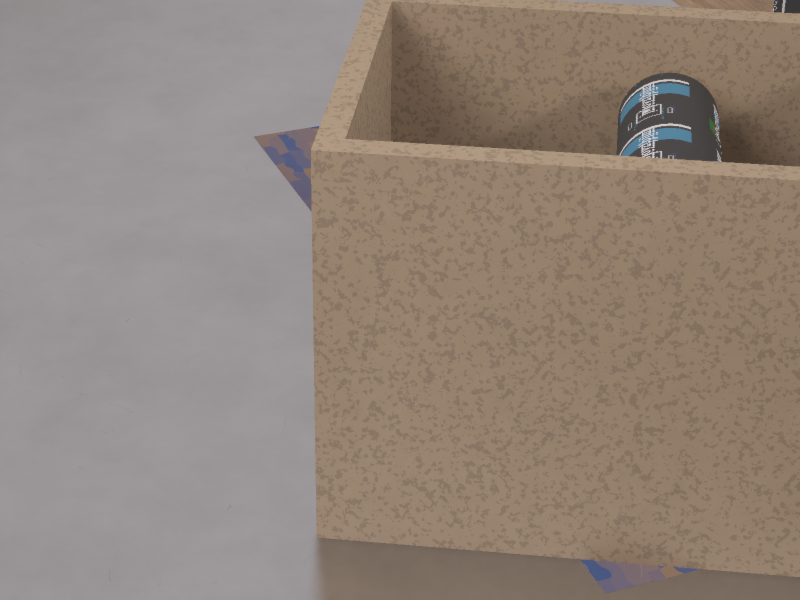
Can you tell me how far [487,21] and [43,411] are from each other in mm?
330

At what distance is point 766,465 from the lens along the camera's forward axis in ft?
3.10

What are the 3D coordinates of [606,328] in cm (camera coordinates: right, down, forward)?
(9.7, 1.3, 91.9)

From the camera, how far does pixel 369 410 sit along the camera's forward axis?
0.96 meters

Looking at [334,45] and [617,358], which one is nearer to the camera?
[617,358]

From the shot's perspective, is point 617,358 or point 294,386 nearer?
point 617,358

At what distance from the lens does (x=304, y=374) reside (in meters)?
1.14

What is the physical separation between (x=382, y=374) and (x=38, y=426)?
241 millimetres

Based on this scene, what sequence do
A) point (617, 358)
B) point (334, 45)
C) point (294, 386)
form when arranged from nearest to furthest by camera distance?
point (617, 358) → point (294, 386) → point (334, 45)

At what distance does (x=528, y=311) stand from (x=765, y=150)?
0.722ft

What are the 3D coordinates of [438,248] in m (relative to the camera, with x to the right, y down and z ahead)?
(0.018, -0.024, 0.908)

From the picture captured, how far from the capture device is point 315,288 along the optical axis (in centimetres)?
92.7

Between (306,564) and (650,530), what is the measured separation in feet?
0.57

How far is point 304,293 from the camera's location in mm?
1217

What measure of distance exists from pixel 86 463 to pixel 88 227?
0.27 m

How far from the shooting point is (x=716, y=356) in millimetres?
919

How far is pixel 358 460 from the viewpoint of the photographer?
97.4cm

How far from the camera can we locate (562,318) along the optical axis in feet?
3.02

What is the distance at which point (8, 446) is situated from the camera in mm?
1070

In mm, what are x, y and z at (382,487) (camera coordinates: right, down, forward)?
(-9, 94, 981)

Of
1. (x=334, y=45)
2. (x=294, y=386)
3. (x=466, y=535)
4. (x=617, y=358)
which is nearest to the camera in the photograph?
(x=617, y=358)

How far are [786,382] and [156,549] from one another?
326 mm

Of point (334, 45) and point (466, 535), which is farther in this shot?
point (334, 45)
